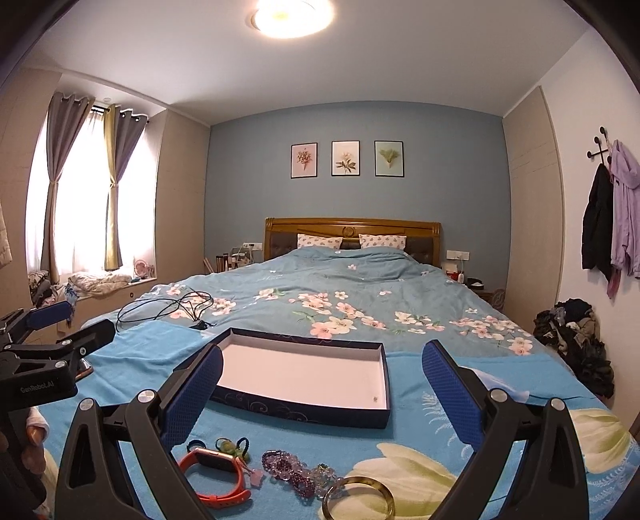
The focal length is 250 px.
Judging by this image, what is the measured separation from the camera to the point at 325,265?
182.8cm

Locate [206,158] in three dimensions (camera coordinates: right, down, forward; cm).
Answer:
(-150.1, -154.8, 268.8)

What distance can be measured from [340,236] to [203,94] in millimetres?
2139

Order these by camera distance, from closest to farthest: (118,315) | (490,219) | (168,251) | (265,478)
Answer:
(265,478)
(118,315)
(490,219)
(168,251)

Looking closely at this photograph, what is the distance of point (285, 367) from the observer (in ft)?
1.260

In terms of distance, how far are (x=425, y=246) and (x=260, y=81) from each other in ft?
7.462

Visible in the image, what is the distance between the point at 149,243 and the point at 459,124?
355.6 centimetres

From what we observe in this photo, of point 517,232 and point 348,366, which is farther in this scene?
point 517,232

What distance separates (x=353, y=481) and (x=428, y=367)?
165 mm

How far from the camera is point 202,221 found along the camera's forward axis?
2818 mm

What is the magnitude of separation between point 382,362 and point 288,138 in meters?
2.710

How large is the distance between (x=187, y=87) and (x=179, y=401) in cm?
276.7

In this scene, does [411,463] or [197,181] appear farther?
[197,181]

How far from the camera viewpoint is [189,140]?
2.327 meters

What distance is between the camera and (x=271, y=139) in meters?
2.479

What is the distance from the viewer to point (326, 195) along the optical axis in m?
2.448

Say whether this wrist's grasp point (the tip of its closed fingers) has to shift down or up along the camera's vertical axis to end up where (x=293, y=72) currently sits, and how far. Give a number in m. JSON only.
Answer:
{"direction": "up", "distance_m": 1.901}

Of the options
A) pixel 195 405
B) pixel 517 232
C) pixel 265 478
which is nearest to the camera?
pixel 195 405

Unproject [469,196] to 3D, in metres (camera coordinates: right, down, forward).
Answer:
(1.515, -0.824, 2.089)

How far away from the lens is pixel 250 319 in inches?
28.13

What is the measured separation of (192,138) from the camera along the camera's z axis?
7.763 feet

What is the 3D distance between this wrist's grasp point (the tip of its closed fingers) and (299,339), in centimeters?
32.5

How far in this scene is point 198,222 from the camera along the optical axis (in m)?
2.747

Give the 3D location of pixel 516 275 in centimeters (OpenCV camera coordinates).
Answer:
(196.3, -1.8, 191.1)

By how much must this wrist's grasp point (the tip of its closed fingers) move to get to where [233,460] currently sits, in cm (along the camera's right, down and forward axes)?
(-8.3, 13.4, 4.1)

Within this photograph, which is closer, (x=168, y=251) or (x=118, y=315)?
(x=118, y=315)

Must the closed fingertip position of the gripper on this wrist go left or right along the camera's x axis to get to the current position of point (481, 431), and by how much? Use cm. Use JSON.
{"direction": "right", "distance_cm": 4.9}
